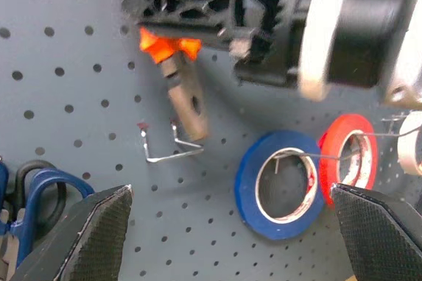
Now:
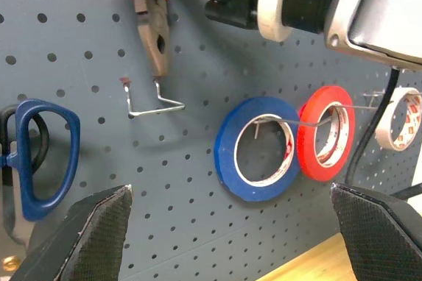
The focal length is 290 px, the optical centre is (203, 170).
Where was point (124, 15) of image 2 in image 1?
[141, 63]
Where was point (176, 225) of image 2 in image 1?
[198, 269]
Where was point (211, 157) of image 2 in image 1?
[232, 195]
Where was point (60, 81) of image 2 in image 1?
[77, 132]
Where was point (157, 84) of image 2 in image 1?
[174, 127]
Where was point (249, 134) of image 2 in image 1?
[269, 169]
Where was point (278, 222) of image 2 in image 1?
[304, 258]
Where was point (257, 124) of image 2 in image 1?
[277, 159]
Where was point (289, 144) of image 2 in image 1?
[312, 177]
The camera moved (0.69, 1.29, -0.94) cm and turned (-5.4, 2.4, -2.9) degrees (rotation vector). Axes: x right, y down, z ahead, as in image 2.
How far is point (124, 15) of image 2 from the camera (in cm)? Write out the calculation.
In image 1: (141, 63)
Lens distortion: small
With the camera's turn undone = (141, 63) rotated by (5.4, -2.4, 2.9) degrees = (132, 26)
Shift in y = 26 - 15 = 11 px
Pixels from centre = 26 - 170 = -144 px
Depth = (focal length · move down - pixels from centre · move ahead) / shift = (290 · 1.29 - (-144) · (-0.94)) / 11 = (374.1 - 135.36) / 11 = 238.74 / 11 = 21.7 cm
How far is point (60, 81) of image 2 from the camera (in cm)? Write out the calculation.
In image 1: (77, 132)
Lens distortion: small
With the camera's turn undone = (77, 132) rotated by (5.4, -2.4, 2.9) degrees = (63, 96)
Shift in y = 96 - 81 = 15 px
Pixels from centre = 96 - 170 = -74 px
Depth = (focal length · move down - pixels from centre · move ahead) / shift = (290 · 1.29 - (-74) · (-0.94)) / 15 = (374.1 - 69.56) / 15 = 304.54 / 15 = 20.3 cm
